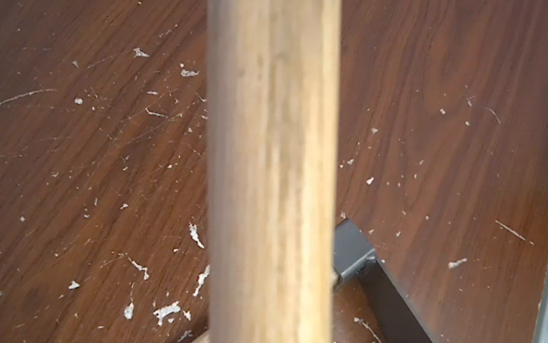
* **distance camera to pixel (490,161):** 0.373 m.
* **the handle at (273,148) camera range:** 0.060 m.
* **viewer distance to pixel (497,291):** 0.325 m.
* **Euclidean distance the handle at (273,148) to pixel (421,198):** 0.303 m.
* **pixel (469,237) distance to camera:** 0.337 m.
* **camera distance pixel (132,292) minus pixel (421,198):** -0.087 m.
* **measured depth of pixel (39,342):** 0.227 m.
